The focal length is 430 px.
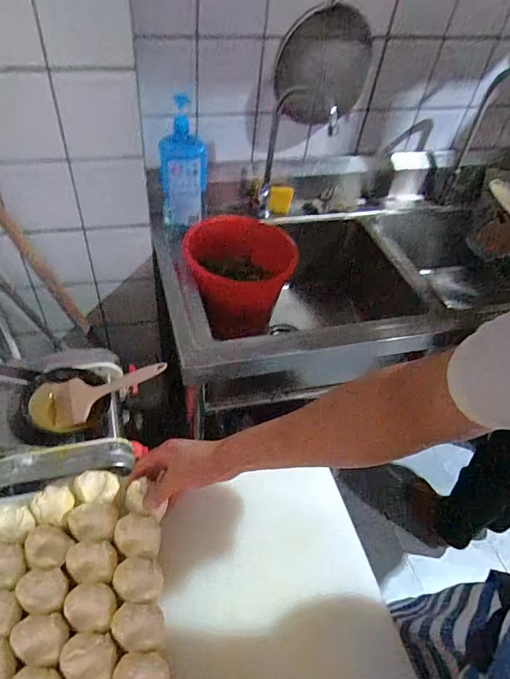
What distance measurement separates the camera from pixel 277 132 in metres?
1.174

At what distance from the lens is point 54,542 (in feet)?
1.606

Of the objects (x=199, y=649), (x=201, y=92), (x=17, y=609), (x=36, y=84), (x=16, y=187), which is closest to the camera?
(x=17, y=609)

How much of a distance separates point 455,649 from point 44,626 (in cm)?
46.9

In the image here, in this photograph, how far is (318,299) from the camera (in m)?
1.384

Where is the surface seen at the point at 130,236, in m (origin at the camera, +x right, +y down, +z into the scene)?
(-0.297, -0.237, 1.022)

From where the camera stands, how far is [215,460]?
522 mm

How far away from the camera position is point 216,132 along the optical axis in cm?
112.5

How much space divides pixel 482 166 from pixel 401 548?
1.227 metres

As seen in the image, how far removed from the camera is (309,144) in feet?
3.990

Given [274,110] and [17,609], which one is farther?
[274,110]

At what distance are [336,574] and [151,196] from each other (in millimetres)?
918

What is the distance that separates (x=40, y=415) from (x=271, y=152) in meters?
0.890

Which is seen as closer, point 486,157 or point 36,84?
point 36,84

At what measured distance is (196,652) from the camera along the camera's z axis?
0.484m

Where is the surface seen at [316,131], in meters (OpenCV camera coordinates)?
(0.156, -0.536, 1.203)

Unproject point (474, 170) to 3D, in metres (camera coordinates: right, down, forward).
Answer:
(0.648, -0.493, 1.392)

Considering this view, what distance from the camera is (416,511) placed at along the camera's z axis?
145.8 centimetres

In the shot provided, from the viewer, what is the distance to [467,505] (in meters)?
1.434

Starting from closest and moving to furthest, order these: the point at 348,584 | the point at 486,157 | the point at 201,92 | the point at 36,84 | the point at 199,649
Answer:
the point at 199,649, the point at 348,584, the point at 36,84, the point at 201,92, the point at 486,157

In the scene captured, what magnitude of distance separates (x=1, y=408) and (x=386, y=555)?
1291 millimetres

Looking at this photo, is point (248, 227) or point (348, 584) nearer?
point (348, 584)

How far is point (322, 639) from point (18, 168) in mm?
969
